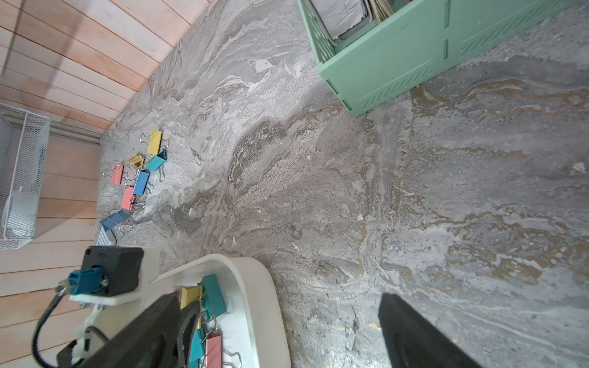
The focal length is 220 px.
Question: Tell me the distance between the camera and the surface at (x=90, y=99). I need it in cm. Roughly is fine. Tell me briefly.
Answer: Looks like 64 centimetres.

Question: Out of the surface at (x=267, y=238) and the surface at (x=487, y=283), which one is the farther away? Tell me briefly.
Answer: the surface at (x=267, y=238)

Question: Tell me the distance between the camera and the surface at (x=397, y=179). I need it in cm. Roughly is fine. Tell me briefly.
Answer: The surface at (x=397, y=179) sits about 21 centimetres away.

